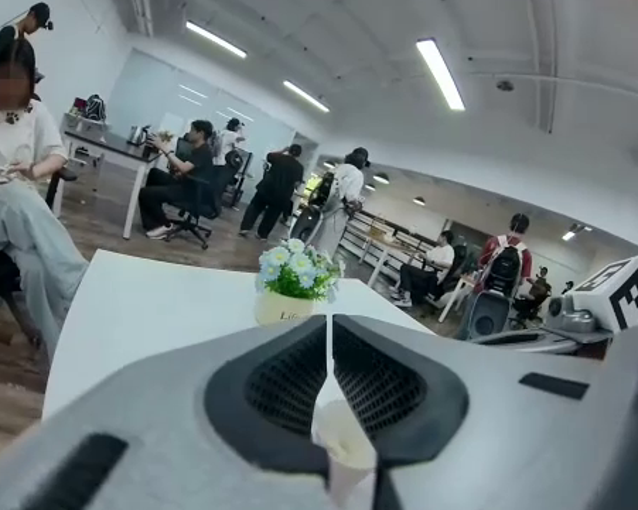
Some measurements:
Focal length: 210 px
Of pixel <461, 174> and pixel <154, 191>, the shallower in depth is pixel <154, 191>.
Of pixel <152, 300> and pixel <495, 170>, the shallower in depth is pixel <152, 300>.
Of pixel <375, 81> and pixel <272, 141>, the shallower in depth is pixel <375, 81>.
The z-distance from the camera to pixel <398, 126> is 3.7 metres.
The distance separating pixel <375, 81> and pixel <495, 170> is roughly 2.9 metres.
